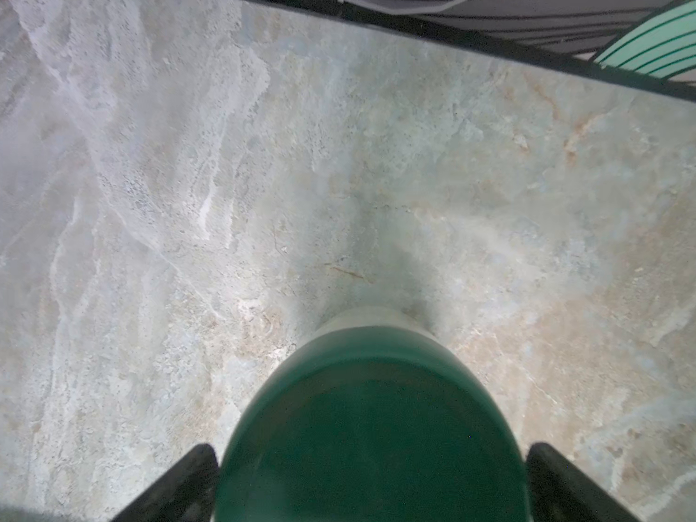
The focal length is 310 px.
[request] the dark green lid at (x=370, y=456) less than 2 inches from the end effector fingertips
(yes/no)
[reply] Yes
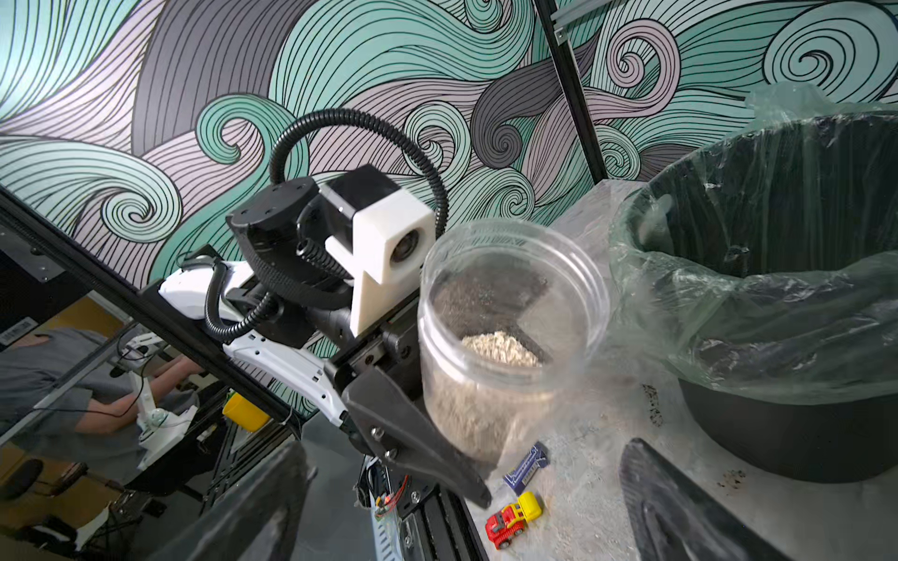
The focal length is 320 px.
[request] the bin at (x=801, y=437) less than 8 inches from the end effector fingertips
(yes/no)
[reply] No
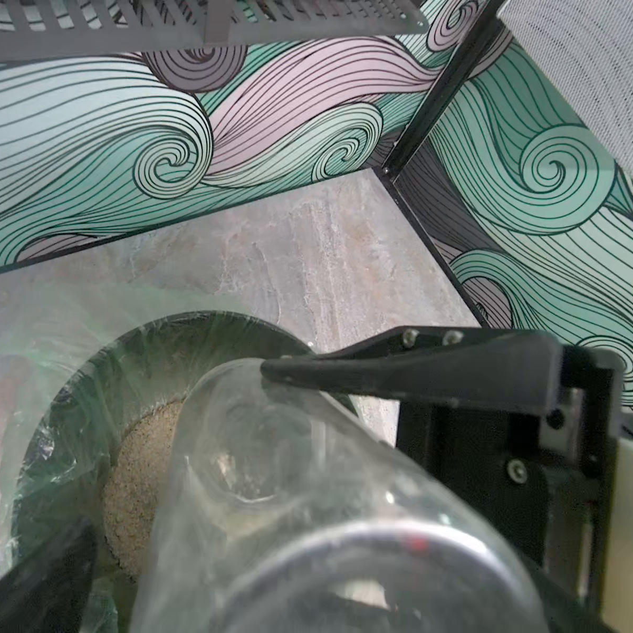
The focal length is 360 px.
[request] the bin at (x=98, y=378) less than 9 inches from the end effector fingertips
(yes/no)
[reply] Yes
